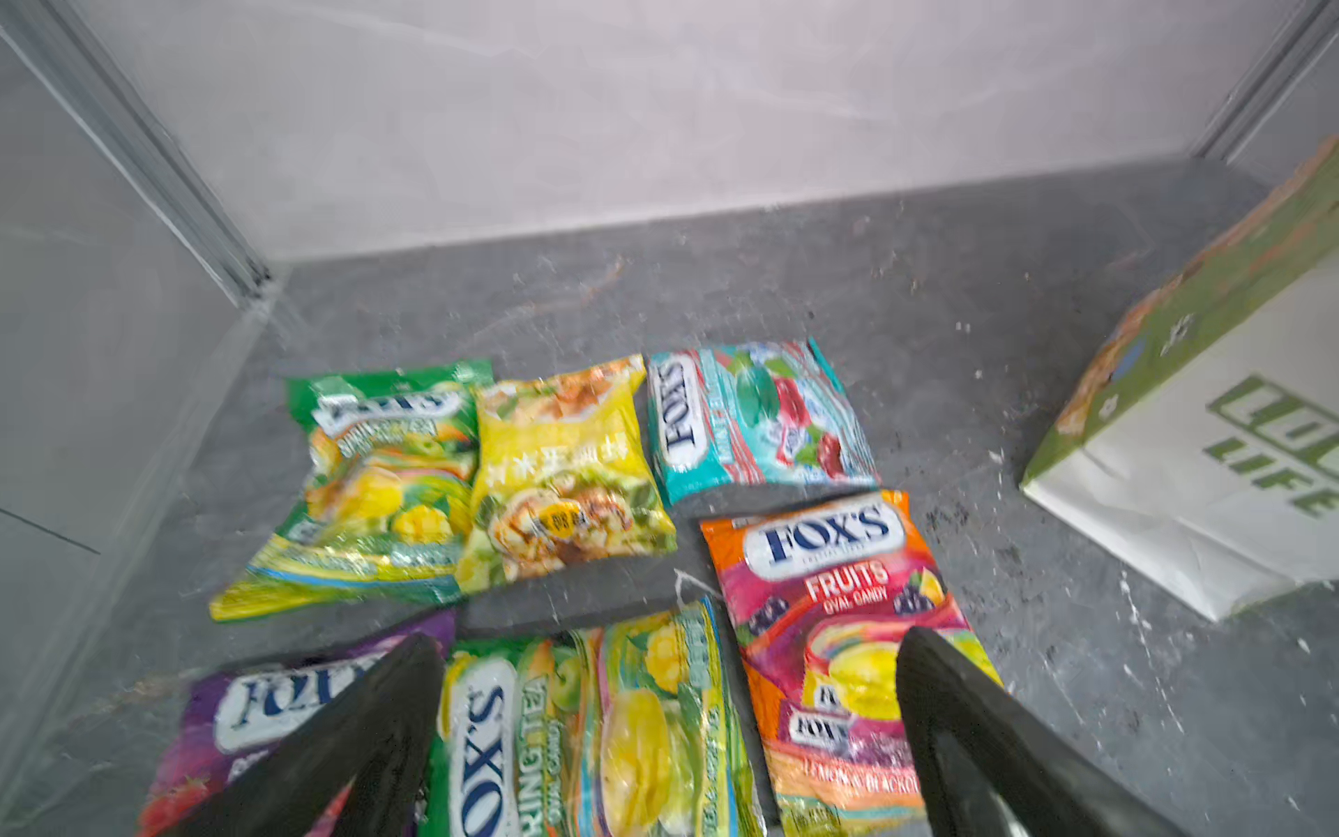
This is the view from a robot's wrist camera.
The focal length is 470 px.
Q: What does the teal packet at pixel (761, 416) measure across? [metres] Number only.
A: 0.145
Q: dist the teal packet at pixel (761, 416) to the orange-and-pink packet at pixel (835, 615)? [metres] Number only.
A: 0.122
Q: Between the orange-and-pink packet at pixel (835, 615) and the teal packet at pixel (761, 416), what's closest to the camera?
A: orange-and-pink packet
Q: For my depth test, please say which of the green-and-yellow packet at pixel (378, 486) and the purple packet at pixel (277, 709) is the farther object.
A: green-and-yellow packet
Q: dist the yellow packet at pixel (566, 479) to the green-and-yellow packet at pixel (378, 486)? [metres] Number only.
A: 0.116
